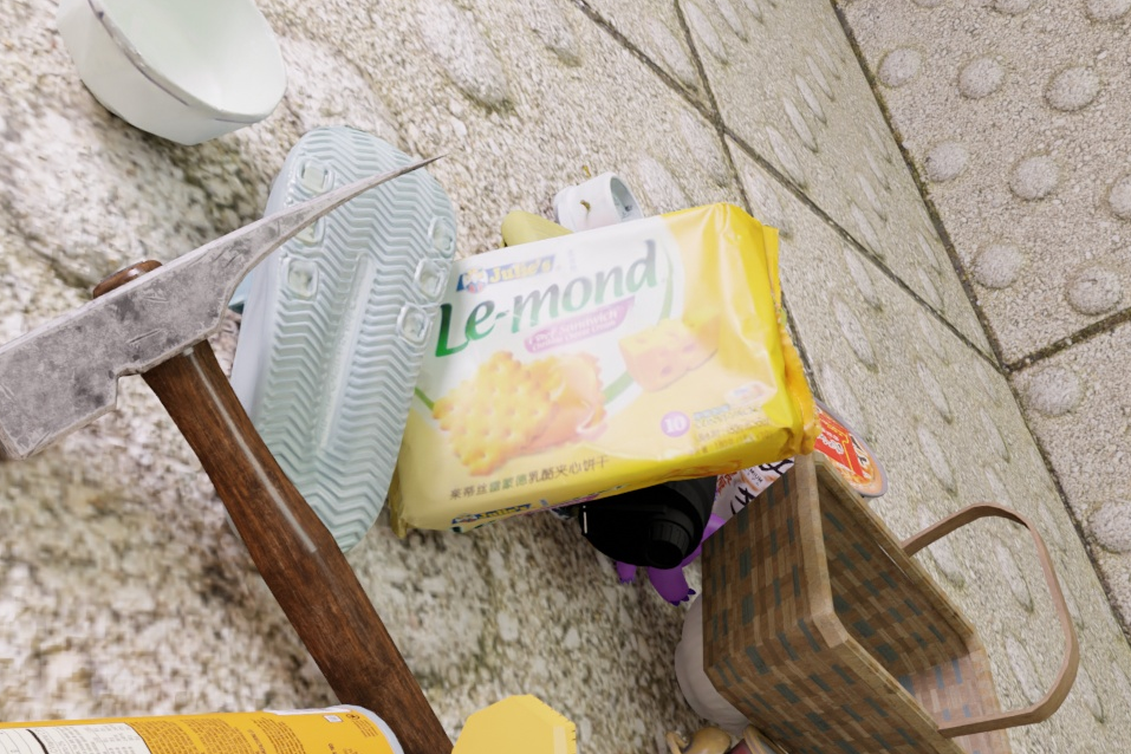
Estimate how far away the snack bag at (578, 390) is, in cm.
60.8
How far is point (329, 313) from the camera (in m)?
0.517
